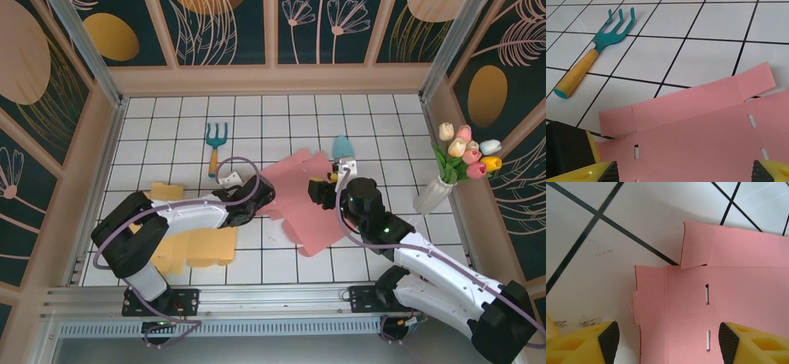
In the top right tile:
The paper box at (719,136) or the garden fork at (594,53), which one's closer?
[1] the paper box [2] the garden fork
[1] the paper box
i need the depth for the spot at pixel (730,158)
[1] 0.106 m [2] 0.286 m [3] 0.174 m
[2] 0.286 m
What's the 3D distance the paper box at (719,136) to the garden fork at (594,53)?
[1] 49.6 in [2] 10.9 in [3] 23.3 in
[2] 10.9 in
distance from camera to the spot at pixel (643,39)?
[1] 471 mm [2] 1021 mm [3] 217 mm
[1] 471 mm
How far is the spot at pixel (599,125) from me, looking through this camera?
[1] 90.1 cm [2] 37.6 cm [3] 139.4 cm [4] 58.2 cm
[2] 37.6 cm
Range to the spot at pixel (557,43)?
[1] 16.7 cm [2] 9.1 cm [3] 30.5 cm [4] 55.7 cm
[4] 55.7 cm
